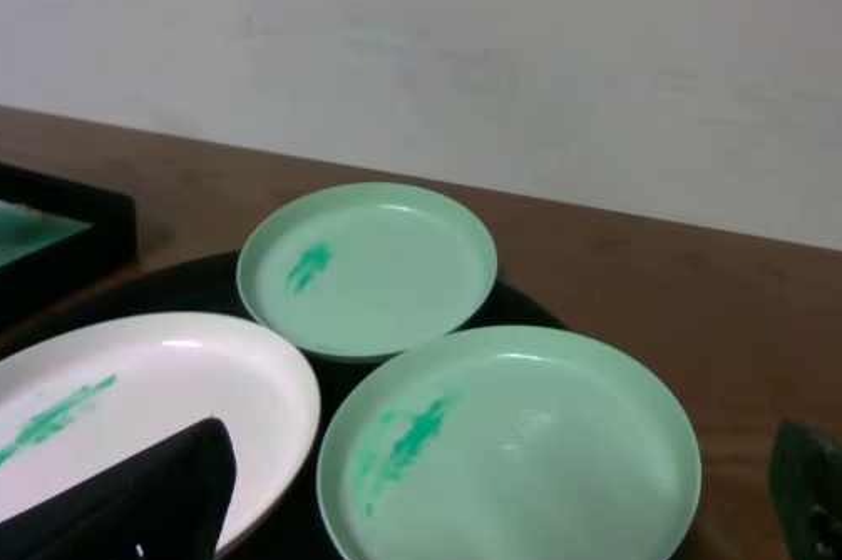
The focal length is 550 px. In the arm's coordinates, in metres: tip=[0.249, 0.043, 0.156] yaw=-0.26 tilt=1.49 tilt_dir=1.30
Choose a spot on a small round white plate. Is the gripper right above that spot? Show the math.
Small round white plate: at (79, 402)
Where the gripper would land: below the image
Offset right in the image ≈ -0.216 m
Offset up in the image ≈ 0.153 m
Image right, in the arm's axes = (cos(yaw), sin(yaw)) = (cos(-0.26), sin(-0.26)) = (0.966, -0.257)
Image up, in the arm's axes = (-sin(yaw), cos(yaw)) = (0.257, 0.966)
Move = offset right * image right + offset up * image up = -0.216 * (0.966, -0.257) + 0.153 * (0.257, 0.966) = (-0.169, 0.203) m
Goal = tip + move = (0.249, 0.043) + (-0.169, 0.203) = (0.080, 0.246) m
Length of the move = sqrt((-0.169)^2 + 0.203^2) = 0.264 m
Lined up (within 0.02 m)? 0.264 >= 0.02, so no
